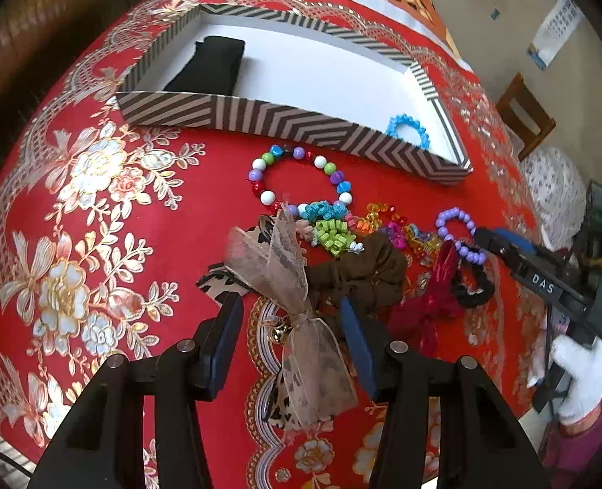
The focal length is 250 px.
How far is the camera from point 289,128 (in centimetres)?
16.9

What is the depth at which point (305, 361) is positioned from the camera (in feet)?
0.371

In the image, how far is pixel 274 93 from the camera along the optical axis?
200 mm

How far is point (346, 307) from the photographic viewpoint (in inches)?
4.34

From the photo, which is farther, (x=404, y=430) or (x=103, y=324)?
(x=103, y=324)

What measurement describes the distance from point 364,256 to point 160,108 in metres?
0.172

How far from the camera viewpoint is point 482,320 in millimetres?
197

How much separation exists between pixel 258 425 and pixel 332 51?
0.405m

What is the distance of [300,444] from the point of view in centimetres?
12.1

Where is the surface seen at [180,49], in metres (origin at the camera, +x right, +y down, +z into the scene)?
(-0.131, -0.217, 0.187)

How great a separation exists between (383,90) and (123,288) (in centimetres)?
33.8

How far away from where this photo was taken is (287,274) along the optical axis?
0.401 ft

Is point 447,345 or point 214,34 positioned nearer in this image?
point 447,345

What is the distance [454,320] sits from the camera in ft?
0.604

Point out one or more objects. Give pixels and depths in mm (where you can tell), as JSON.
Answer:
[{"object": "red bow", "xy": [426, 307]}, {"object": "multicolour bead bracelet", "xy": [301, 180]}, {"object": "blue bead bracelet", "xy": [408, 129]}, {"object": "brown scrunchie", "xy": [357, 268], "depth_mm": 134}, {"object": "purple bead bracelet", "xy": [456, 231]}, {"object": "black pouch", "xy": [209, 65], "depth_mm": 151}]

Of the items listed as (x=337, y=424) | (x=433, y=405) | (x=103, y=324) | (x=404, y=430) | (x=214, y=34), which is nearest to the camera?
(x=404, y=430)

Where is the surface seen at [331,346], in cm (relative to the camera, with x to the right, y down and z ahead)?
(1.6, 5.2, 11.8)

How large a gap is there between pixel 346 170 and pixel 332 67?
162 millimetres
